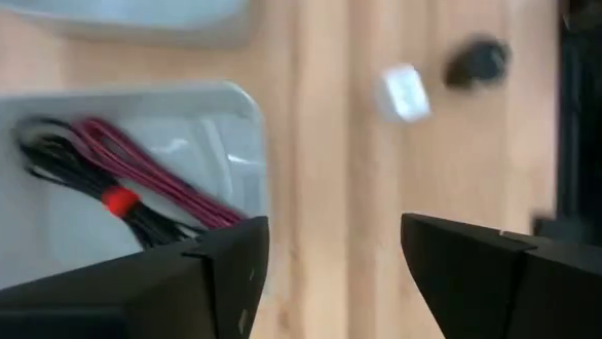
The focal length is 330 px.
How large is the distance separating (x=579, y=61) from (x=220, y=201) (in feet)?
1.049

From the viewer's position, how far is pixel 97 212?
27.0 cm

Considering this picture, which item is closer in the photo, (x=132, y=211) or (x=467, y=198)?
(x=132, y=211)

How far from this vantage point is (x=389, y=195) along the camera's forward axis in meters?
0.278

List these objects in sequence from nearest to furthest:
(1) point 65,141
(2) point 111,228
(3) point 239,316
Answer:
1. (3) point 239,316
2. (1) point 65,141
3. (2) point 111,228

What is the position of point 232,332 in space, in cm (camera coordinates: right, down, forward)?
(-1.5, 3.6, 7.3)

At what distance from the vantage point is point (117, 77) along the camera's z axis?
0.870 feet

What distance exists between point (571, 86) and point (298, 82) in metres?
0.231

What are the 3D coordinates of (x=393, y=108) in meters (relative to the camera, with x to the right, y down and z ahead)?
(0.066, -0.043, 0.234)

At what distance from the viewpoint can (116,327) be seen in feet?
0.120

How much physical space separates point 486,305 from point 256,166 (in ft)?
0.726

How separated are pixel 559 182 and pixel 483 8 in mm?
161

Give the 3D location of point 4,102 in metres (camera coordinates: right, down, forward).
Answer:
(-0.185, -0.042, 0.206)

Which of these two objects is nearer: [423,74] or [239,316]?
[239,316]

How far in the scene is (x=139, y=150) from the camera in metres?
0.264

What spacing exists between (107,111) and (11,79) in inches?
4.02

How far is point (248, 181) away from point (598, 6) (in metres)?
0.296

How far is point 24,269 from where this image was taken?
0.242 m

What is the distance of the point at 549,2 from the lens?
27.3 centimetres

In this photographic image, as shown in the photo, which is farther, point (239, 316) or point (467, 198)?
point (467, 198)

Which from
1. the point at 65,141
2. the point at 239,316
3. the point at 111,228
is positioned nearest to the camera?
the point at 239,316

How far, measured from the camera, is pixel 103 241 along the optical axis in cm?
27.2

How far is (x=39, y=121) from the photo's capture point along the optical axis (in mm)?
236
